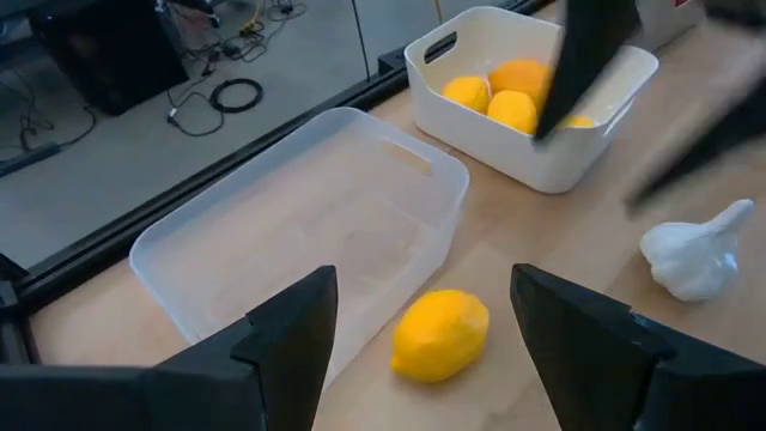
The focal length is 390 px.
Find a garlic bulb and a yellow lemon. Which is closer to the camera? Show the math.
Garlic bulb: pixel (687, 249), depth: about 26.0 cm
Yellow lemon: pixel (439, 334), depth: about 23.4 cm
Compare the depths: 23.4 < 26.0
Closer: yellow lemon
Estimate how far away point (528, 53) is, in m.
0.41
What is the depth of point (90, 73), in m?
1.84
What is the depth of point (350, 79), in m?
2.05
